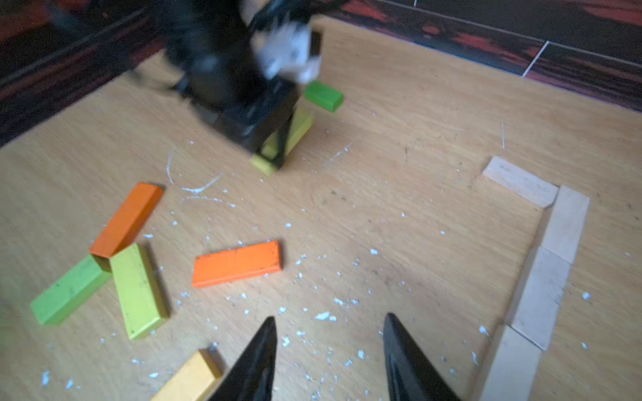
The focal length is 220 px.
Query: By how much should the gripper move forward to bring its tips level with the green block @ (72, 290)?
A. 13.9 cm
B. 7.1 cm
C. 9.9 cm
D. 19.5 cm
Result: C
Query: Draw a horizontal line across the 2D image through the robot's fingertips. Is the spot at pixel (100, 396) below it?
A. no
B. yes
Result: B
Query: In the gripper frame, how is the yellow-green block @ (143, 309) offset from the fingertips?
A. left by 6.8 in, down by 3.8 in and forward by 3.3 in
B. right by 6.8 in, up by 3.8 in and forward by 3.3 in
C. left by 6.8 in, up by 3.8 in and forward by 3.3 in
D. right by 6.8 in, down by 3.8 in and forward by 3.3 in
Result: A
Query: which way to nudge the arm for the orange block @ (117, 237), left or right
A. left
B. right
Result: A
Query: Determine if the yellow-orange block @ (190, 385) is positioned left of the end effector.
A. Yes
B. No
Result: A
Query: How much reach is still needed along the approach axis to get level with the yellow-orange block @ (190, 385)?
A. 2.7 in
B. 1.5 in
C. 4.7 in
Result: B
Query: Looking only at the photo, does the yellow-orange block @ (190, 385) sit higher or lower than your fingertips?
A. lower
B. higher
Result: A
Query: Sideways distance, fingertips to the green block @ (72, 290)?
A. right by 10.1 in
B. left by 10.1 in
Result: B
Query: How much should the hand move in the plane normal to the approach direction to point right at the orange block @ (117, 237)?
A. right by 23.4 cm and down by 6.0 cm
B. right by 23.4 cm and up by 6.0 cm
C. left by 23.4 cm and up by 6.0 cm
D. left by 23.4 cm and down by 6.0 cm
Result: D
